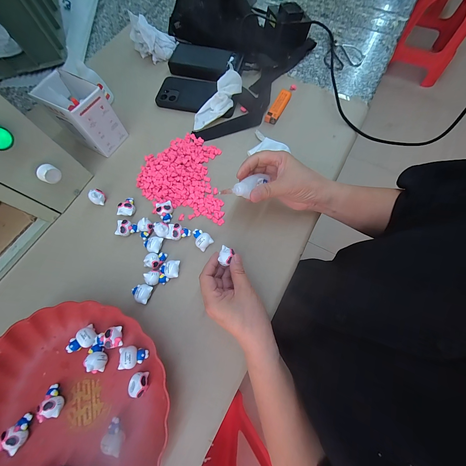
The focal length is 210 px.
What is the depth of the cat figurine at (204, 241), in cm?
33.1
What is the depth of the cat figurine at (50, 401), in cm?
26.3
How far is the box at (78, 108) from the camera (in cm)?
37.1
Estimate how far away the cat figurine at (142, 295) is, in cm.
30.7
